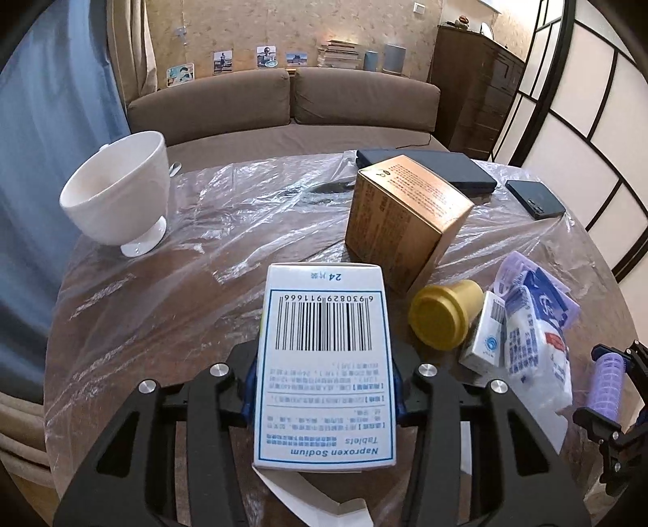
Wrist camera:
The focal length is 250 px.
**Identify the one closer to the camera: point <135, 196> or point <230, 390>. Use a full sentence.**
Weighing point <135, 196> against point <230, 390> for camera distance, the nearer is point <230, 390>.

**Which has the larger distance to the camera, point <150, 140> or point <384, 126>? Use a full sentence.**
Checking point <150, 140> against point <384, 126>, the farther from the camera turns out to be point <384, 126>.

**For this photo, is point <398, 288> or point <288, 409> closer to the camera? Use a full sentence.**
Of point <398, 288> and point <288, 409>, nearest the camera position is point <288, 409>.

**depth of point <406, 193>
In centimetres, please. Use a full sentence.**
Judging by eye, point <406, 193> is 11.9 centimeters from the camera.

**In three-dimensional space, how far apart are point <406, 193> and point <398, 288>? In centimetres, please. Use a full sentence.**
As the crow flies, point <406, 193> to point <398, 288> is 5.8 centimeters.

